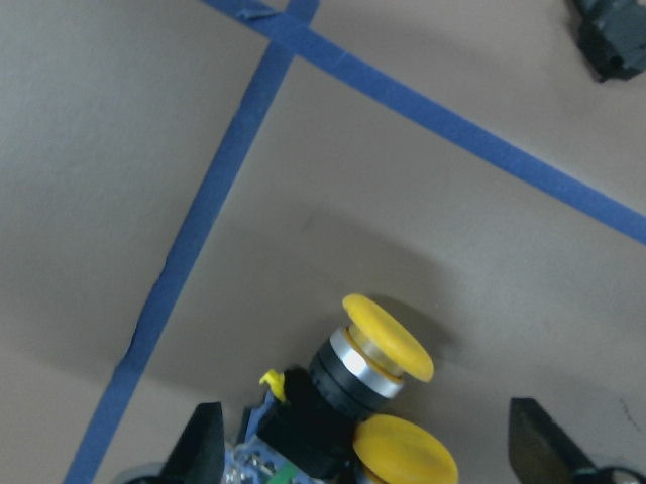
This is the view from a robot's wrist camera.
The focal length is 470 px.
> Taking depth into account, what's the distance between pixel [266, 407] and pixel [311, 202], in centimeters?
7.4 centimeters
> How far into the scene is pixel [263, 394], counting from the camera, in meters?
0.179 meters
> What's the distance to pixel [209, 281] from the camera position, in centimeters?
17.3 centimeters
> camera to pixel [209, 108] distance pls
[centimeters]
16.7 centimeters
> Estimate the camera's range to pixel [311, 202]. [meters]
0.173 meters
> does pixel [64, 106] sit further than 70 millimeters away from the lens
yes
